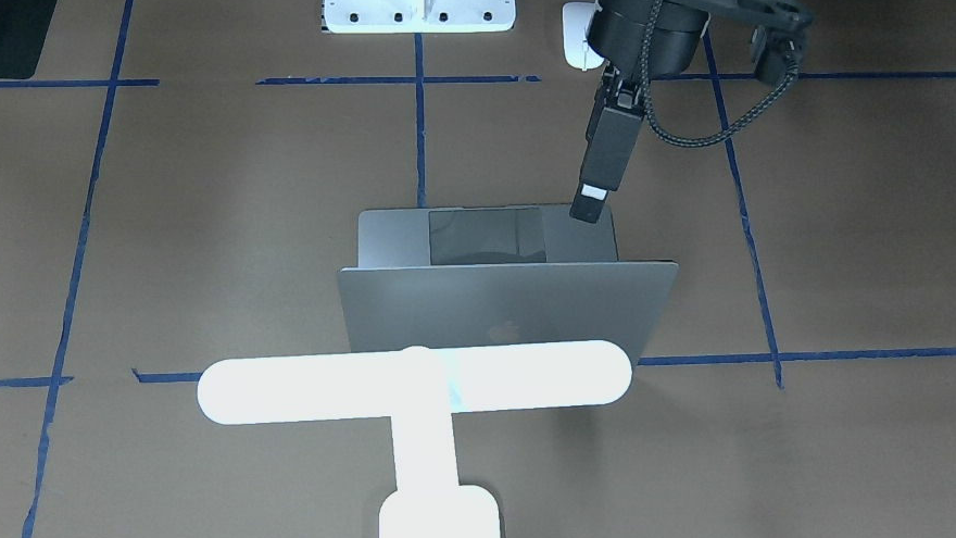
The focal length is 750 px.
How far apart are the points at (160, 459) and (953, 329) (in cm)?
90.6
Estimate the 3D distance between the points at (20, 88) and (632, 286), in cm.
81.9
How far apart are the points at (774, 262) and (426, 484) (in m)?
0.627
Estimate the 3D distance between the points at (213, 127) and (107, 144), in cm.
12.9
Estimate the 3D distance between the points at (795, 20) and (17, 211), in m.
0.859
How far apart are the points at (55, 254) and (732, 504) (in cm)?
81.0
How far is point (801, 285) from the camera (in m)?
0.896
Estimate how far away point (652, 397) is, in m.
0.835
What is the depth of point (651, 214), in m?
0.927
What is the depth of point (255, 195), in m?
0.919
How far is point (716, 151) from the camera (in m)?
0.972
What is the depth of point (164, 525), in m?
0.755
